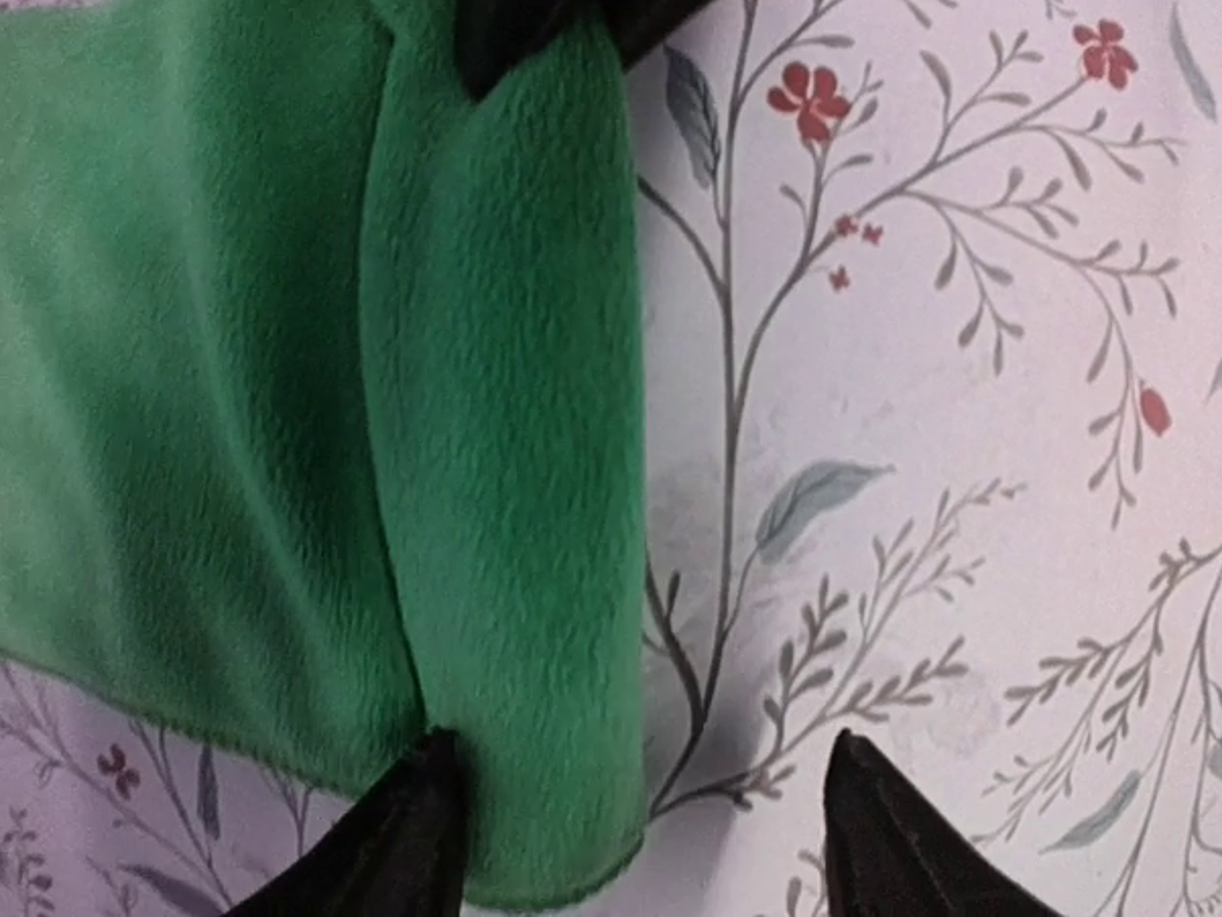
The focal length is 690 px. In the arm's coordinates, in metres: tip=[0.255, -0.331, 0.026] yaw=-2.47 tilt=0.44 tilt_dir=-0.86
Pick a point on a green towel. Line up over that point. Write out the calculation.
Green towel: at (318, 338)
Going straight down, the gripper lands at: (643, 770)
Gap right in the image ≈ -0.048 m
Gap up in the image ≈ 0.064 m
Image right, in the arm's axes = (cos(yaw), sin(yaw)) = (cos(-2.47), sin(-2.47)) = (-0.783, -0.622)
Image up, in the arm's axes = (-sin(yaw), cos(yaw)) = (0.622, -0.783)
Move = gap right · image right + gap up · image up = -0.048 · (-0.783, -0.622) + 0.064 · (0.622, -0.783) = (0.077, -0.020) m
Target = tip + move = (0.255, -0.331) + (0.077, -0.020) = (0.332, -0.351) m
Length of the move = √(0.077² + (-0.020)²) = 0.080 m
Lined up before the move (within 0.02 m)? 0.080 ≥ 0.02, so no
